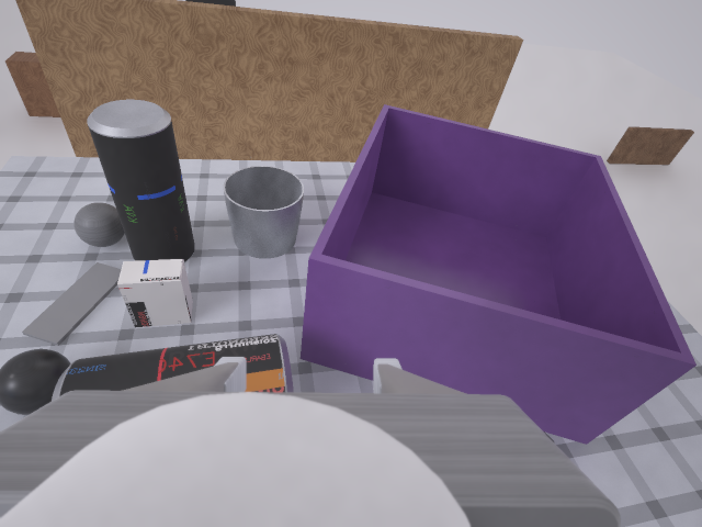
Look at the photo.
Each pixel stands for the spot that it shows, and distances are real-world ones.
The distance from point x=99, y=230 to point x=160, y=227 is 6.6 centimetres.
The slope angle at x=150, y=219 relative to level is 90 deg.
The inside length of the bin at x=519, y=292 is 23.4 centimetres.
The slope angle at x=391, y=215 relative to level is 0 deg.
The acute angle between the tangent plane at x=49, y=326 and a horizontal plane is 0 deg.
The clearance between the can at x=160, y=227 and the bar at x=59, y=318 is 1.1 centimetres.
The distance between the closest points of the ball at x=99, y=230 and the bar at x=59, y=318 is 1.5 centimetres.
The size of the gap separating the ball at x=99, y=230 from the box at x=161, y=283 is 7.0 centimetres.
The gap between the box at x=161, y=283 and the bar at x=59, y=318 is 2.9 centimetres.
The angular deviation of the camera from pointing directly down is 46 deg.
